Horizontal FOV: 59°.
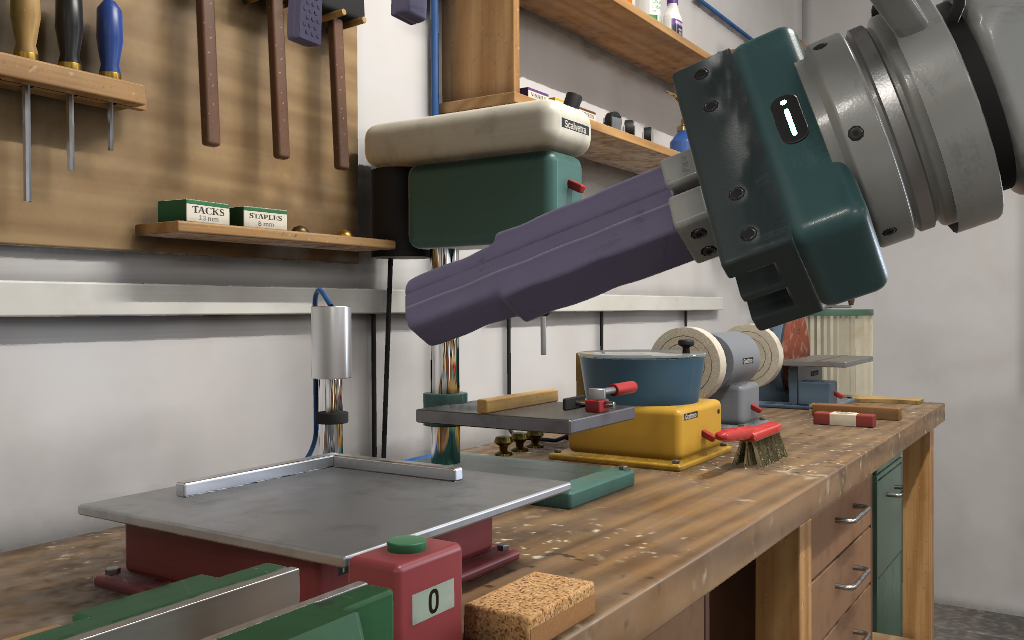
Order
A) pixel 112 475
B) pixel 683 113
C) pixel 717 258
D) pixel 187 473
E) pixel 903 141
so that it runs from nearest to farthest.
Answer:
pixel 903 141, pixel 683 113, pixel 112 475, pixel 187 473, pixel 717 258

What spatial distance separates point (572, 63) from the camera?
2097 mm

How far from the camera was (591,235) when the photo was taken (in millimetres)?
290

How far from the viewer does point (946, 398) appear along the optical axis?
3429 millimetres

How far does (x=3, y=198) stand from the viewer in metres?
0.997

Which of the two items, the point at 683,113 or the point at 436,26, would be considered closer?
the point at 683,113

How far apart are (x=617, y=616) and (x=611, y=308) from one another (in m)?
1.430

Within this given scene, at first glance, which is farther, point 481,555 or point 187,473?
point 187,473

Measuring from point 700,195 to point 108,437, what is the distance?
1026 millimetres

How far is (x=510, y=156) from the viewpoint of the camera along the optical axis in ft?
4.274

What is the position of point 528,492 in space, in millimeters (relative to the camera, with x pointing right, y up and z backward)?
(16, -170, -895)

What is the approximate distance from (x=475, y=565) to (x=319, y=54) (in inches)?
33.90

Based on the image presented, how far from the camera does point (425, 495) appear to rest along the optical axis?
2.897 feet

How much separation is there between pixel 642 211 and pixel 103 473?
1013mm

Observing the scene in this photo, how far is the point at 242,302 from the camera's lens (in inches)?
49.49

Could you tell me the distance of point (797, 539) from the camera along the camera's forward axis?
1.395 metres

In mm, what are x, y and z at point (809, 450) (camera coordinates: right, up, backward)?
(553, -243, -1691)

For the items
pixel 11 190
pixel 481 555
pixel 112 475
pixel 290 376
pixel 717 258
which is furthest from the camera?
pixel 717 258

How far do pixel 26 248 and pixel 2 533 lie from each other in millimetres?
320

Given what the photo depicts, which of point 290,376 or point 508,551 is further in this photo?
point 290,376

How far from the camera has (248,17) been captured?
50.50 inches

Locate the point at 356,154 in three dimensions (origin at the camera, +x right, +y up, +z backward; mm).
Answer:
(-251, 267, -1469)

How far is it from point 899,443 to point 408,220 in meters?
1.199
